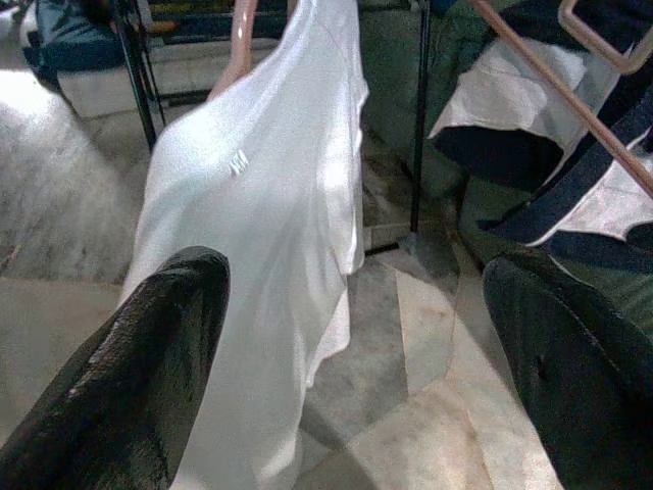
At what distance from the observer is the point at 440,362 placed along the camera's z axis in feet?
2.88

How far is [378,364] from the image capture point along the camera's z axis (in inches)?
33.80

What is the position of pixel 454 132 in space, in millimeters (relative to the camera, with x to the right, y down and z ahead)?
(163, -147, 537)

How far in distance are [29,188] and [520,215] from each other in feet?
3.80

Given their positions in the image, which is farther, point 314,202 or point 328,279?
point 328,279

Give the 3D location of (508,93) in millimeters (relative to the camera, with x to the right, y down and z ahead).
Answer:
(193, -163, 441)

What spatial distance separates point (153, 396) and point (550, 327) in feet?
0.22

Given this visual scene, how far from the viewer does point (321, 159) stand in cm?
35.8

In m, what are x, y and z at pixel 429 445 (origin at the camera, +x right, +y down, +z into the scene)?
(0.188, 0.378, 0.774)

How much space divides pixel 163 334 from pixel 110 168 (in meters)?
1.23

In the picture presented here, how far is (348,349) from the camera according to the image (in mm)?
872

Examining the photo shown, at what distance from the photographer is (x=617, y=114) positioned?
376 mm

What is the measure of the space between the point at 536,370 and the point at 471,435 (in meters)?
0.83

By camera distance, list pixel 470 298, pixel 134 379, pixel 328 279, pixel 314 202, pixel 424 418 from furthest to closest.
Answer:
pixel 470 298 > pixel 424 418 > pixel 328 279 > pixel 314 202 > pixel 134 379

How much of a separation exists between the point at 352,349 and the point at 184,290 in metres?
0.83

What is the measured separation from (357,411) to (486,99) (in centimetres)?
60.3

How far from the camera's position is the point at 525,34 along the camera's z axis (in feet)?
1.35

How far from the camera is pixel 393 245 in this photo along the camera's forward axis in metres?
1.04

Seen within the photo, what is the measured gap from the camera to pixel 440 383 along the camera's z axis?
85.3 centimetres

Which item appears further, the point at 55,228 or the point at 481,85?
the point at 55,228

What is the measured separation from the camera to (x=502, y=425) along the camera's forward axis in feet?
2.67

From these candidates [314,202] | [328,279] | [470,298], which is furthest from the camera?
[470,298]

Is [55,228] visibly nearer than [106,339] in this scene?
No
